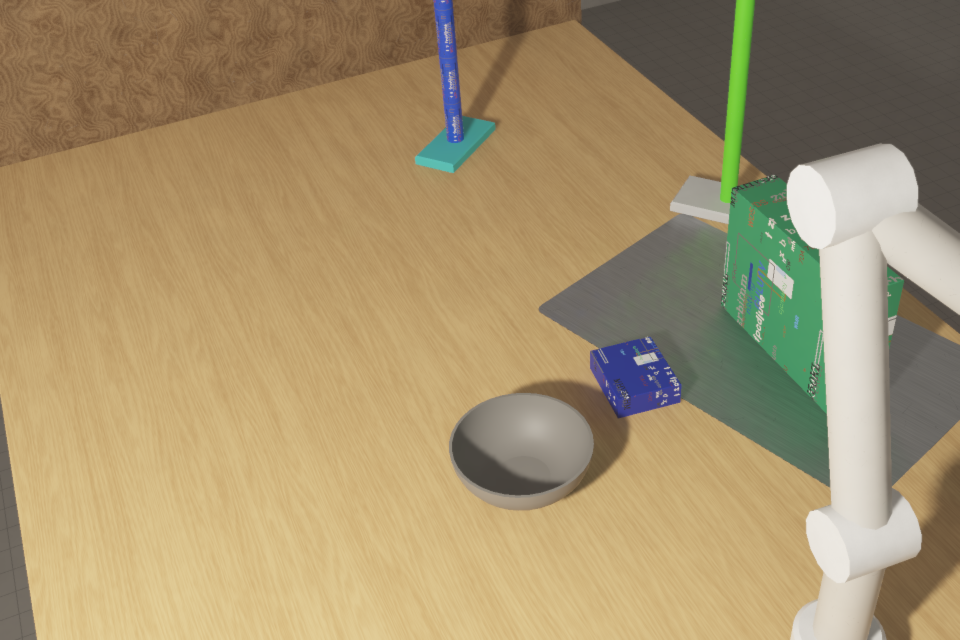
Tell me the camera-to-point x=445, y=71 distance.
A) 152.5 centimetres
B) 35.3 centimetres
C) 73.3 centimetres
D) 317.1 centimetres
A
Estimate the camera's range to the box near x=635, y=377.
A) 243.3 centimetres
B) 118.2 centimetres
B
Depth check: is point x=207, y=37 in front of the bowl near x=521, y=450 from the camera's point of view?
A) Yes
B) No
B
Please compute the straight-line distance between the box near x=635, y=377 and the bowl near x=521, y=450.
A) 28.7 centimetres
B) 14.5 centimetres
B
